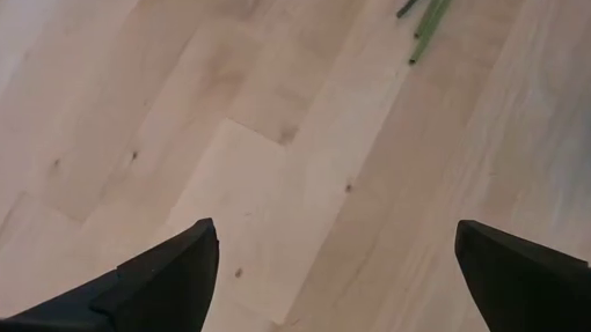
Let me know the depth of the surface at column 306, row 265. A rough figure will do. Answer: 23 cm
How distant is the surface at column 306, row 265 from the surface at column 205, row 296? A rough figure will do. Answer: 14 cm
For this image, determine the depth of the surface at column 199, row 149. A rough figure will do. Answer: 25 cm
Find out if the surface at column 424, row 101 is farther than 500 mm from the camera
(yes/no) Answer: no
